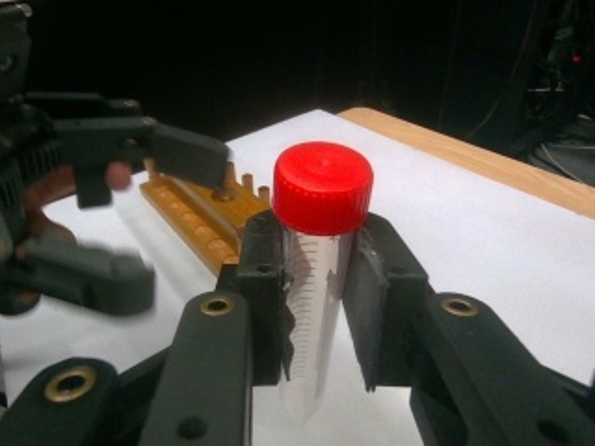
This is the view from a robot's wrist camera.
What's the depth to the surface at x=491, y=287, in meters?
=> Depth: 0.338 meters.
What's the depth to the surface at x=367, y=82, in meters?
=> Depth: 1.599 meters.
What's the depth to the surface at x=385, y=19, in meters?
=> Depth: 1.499 meters.
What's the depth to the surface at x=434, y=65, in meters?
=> Depth: 1.493 meters.
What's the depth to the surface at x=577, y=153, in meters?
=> Depth: 1.740 meters.
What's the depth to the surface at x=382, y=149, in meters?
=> Depth: 0.544 meters.
